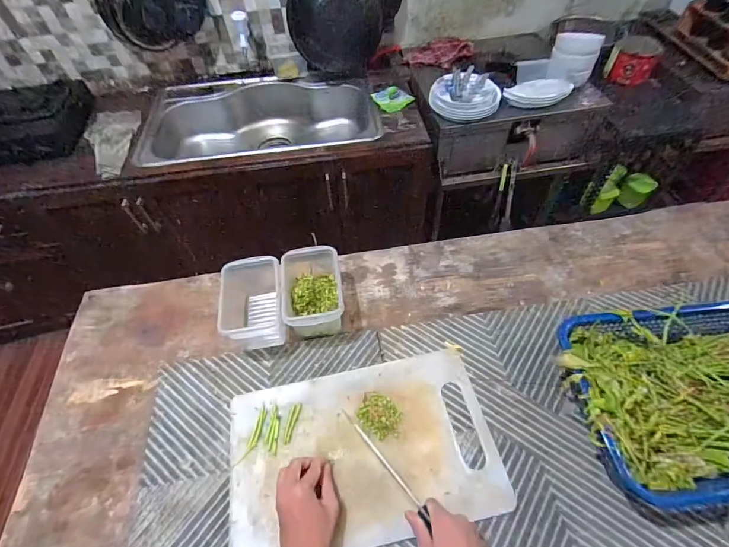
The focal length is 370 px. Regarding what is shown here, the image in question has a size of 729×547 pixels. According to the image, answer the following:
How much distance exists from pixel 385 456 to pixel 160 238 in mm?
1148

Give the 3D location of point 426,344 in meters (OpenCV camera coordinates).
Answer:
(0.111, 0.128, 0.667)

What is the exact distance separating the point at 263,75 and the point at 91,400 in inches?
52.72

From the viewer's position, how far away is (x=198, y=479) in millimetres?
560

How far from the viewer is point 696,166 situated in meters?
1.407

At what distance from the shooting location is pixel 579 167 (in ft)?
4.419

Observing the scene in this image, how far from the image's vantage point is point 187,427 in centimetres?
60.4

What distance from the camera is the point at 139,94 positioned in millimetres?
1566

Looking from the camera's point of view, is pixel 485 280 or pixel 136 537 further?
pixel 485 280

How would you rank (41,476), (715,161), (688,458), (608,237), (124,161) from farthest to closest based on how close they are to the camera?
(715,161) > (124,161) > (608,237) > (41,476) > (688,458)

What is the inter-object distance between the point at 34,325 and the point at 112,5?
4.357 feet

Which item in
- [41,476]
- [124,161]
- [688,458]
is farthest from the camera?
[124,161]

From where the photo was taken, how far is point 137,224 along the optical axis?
4.183ft

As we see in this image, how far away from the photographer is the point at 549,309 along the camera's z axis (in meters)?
0.692

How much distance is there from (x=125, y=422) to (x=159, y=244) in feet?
2.818

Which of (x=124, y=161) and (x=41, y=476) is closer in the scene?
(x=41, y=476)

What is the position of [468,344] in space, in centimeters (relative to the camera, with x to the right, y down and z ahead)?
(18.8, 12.7, 66.4)

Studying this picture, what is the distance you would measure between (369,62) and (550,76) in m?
0.637

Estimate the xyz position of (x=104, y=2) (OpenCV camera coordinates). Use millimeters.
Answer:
(-884, -921, 1259)

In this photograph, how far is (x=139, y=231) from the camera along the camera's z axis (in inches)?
51.43

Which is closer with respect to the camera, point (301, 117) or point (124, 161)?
point (124, 161)

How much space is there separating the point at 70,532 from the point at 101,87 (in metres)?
1.606

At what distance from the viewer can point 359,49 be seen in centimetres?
134.7
